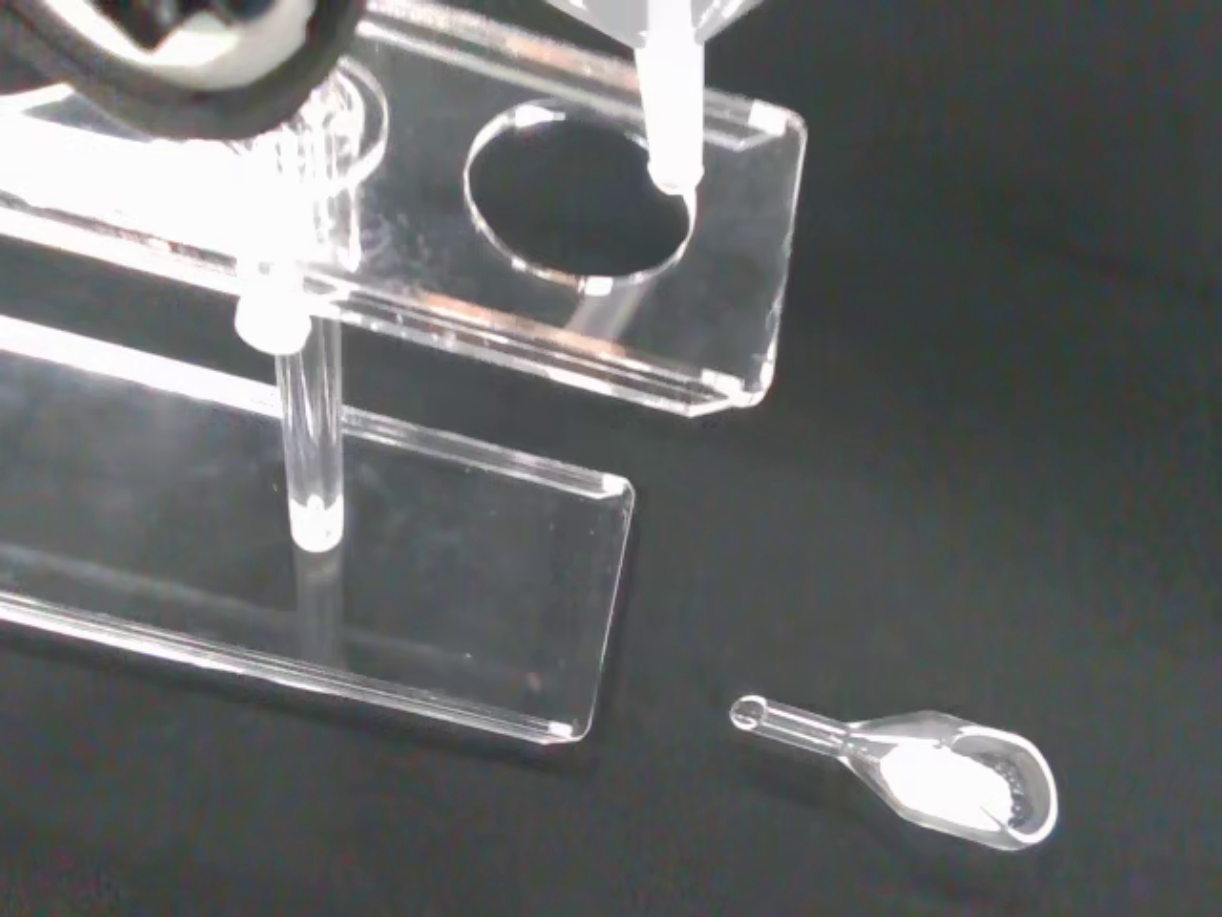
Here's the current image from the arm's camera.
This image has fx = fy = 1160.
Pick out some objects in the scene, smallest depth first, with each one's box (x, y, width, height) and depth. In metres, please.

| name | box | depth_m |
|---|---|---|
| clear glass scoop | [729, 695, 329, 157] | 0.377 |
| clear acrylic rack | [0, 2, 804, 741] | 0.379 |

